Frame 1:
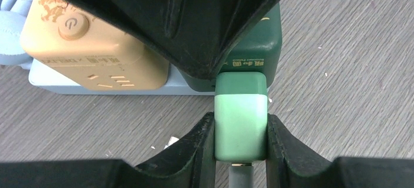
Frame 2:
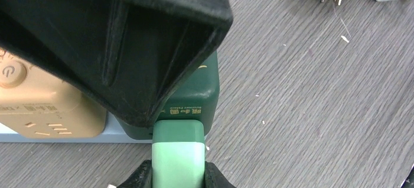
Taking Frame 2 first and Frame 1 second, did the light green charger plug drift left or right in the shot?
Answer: right
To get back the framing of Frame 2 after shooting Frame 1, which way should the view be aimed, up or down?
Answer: up
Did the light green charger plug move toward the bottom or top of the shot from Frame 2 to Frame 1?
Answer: top
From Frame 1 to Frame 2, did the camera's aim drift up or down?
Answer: up
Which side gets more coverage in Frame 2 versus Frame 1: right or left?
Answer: right
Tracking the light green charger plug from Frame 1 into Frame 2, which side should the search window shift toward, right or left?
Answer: left
